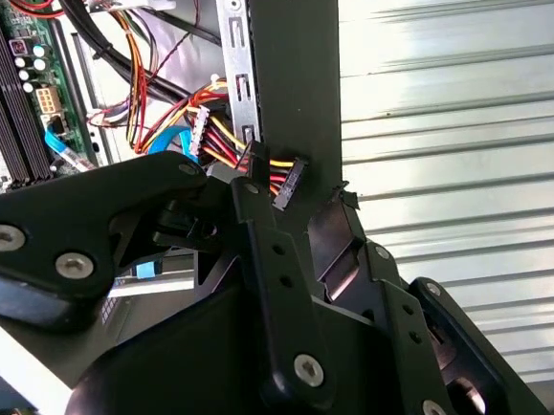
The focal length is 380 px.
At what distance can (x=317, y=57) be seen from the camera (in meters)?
0.160

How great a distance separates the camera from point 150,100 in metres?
0.279

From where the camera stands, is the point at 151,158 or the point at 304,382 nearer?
the point at 304,382

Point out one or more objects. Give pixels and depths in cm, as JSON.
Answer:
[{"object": "black case wall", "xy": [295, 101], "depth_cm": 16.6}]

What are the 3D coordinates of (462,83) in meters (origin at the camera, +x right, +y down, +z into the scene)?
(0.165, -0.110, 0.339)

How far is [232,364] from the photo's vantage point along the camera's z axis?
0.066 meters

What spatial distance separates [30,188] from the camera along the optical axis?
74 millimetres

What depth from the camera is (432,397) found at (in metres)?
0.074

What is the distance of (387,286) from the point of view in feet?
0.332

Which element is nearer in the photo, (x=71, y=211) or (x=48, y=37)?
(x=71, y=211)

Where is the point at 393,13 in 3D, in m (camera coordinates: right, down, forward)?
(0.095, -0.158, 0.312)

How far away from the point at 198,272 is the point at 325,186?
0.091 m

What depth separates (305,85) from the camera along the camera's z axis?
0.537 ft

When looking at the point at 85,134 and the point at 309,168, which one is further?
the point at 85,134

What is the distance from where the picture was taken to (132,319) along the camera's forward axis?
0.942 ft

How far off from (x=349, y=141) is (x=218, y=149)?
208mm

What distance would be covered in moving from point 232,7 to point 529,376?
574mm
